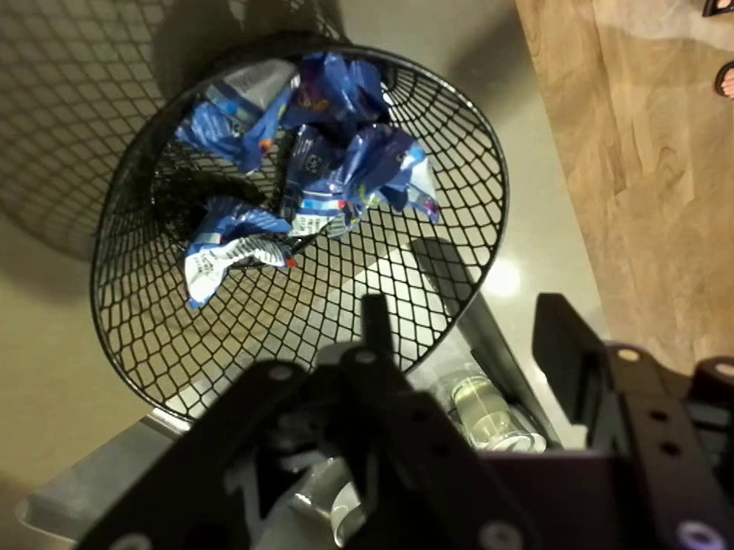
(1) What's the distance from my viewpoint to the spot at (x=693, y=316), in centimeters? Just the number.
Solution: 216.0
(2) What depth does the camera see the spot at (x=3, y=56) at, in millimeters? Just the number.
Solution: 253
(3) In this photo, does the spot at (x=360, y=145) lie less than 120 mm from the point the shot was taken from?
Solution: Nope.
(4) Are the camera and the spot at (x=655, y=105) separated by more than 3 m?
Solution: Nope.
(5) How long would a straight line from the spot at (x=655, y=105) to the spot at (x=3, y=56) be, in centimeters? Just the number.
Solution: 159.0
